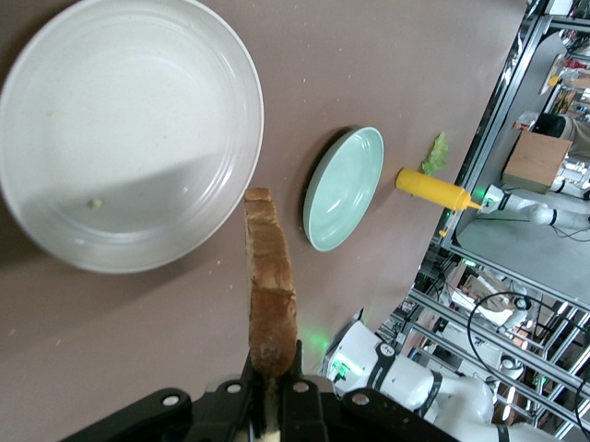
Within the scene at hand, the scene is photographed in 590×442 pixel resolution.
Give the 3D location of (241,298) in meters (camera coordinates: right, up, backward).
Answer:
(-0.077, -0.100, -0.481)

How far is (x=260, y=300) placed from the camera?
127 mm

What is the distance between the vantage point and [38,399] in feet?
0.963

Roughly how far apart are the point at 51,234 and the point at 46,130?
2.59 inches

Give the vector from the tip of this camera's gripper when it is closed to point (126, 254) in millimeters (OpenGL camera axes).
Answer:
(-127, 38, -121)

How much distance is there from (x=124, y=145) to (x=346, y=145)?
321mm

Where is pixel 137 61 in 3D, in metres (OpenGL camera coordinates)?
(-0.107, 0.109, -0.237)

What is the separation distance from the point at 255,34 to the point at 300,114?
114 millimetres

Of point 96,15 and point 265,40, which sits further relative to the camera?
point 265,40

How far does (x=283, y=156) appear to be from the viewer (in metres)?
0.421

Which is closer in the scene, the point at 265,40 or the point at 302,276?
the point at 265,40

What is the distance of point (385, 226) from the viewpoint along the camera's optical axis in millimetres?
878

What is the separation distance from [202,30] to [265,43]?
0.084 meters

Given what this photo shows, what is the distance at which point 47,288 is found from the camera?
260mm

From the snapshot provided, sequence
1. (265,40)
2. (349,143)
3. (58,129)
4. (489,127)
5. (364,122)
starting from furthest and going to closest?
(489,127) → (364,122) → (349,143) → (265,40) → (58,129)

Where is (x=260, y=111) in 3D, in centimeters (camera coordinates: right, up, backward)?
(-3.4, 10.3, -32.5)

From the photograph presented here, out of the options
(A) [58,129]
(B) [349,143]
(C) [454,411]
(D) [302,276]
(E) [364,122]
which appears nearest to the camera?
(A) [58,129]

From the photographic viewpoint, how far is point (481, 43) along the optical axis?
0.887 m

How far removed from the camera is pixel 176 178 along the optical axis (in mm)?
303

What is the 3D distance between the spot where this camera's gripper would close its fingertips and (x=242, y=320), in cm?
36.1

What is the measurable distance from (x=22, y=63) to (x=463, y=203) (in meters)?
0.732

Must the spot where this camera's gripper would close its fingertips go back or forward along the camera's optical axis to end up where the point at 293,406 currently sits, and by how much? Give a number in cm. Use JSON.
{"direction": "back", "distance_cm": 6.0}

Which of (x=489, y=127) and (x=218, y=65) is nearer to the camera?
(x=218, y=65)

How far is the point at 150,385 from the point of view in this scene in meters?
0.405

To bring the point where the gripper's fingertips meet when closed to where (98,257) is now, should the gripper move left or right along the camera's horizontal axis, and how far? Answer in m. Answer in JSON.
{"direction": "left", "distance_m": 0.138}

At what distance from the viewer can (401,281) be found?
1361 millimetres

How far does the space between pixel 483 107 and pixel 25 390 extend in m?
1.389
